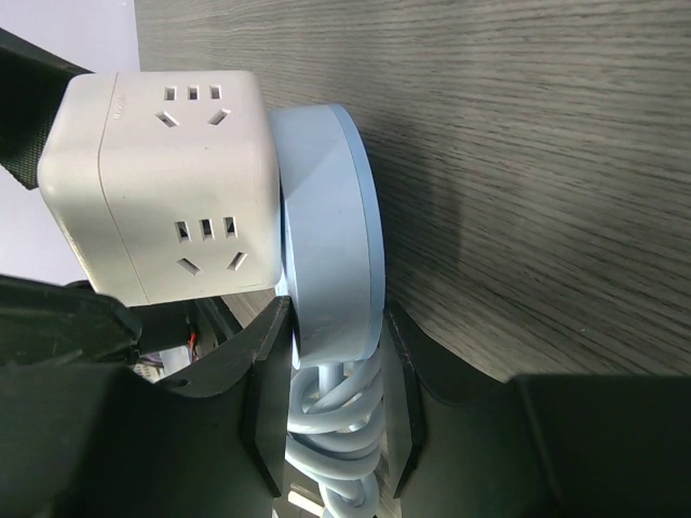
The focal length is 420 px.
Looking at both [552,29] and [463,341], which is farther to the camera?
[463,341]

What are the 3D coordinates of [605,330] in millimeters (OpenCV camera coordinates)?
(66, 19, 107)

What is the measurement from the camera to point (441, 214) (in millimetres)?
149

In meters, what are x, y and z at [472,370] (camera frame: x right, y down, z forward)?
(0.025, 0.023, 0.085)

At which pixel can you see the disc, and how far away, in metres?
(328, 228), 0.123 metres

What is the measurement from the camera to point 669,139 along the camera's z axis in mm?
91

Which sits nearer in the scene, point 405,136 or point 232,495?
point 232,495

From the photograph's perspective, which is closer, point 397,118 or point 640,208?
point 640,208

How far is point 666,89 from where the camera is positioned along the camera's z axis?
90mm

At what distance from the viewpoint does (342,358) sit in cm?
14.4

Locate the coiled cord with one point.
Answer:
(335,453)

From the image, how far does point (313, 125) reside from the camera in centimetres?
13.5

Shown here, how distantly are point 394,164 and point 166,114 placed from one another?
0.276 ft

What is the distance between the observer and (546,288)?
11.9 cm

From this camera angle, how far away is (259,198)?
0.118 m

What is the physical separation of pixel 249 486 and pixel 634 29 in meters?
0.126

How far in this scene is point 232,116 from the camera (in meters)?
0.122

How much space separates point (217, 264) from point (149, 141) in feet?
0.133

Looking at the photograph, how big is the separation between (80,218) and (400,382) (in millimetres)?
92
